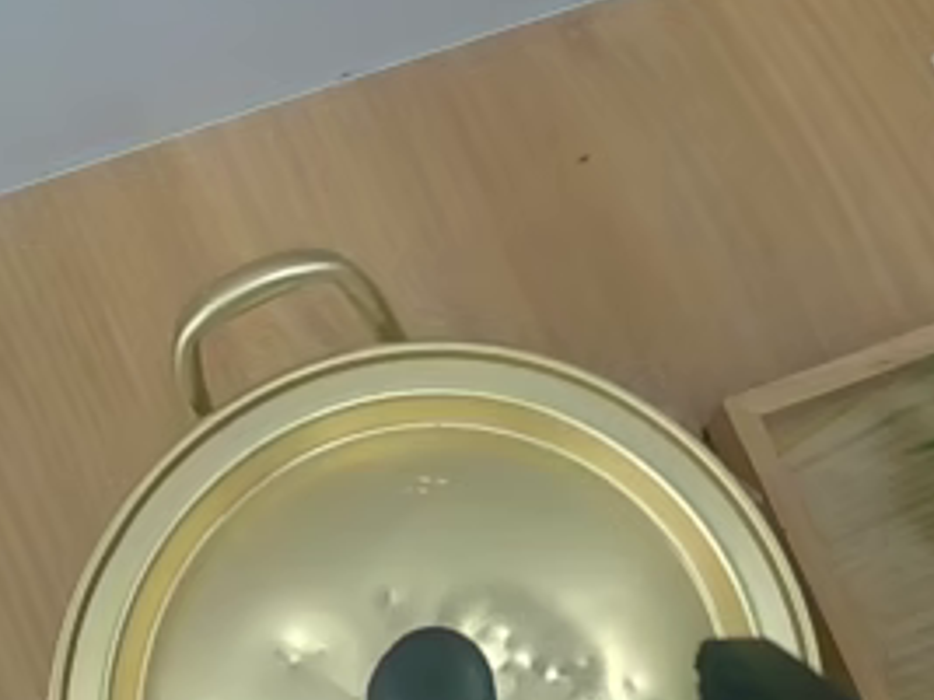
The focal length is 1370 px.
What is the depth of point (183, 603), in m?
0.310
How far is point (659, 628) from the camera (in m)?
0.310
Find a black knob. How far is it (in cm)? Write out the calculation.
Location: (435, 691)
Edges: (365, 696), (494, 696)
Size in pixels = 494 − 365 = 129 px
Actual size ≈ 2.7 cm
Depth = focal length × actual size / size in pixels = 1370 × 2.7 / 129 = 28.7 cm
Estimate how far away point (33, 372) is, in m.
0.405
